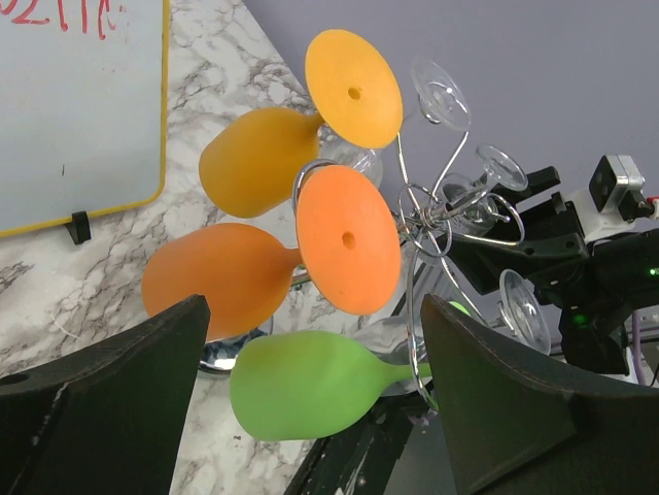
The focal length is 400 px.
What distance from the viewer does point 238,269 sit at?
9.58 inches

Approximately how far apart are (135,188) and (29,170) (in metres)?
0.102

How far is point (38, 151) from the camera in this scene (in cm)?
34.9

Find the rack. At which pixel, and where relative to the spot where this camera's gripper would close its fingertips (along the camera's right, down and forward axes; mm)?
[423, 211], offset (70, -47, 132)

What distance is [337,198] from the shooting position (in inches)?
7.81

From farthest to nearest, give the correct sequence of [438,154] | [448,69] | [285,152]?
[438,154]
[448,69]
[285,152]

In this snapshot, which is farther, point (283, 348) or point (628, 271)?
point (628, 271)

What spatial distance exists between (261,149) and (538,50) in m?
0.517

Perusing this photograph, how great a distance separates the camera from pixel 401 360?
289 mm

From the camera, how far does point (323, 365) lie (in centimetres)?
27.6

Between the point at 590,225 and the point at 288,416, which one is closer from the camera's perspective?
the point at 288,416

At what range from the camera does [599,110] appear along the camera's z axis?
0.593 metres

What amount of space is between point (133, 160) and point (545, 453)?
45.0 centimetres

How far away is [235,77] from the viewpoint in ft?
2.165

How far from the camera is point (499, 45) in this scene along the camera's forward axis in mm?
615

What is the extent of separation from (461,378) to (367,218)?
4.72 inches

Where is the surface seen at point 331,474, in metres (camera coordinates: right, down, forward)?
(-0.003, 0.298, 0.538)

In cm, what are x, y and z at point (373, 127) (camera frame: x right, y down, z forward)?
(2.5, -7.6, 24.5)
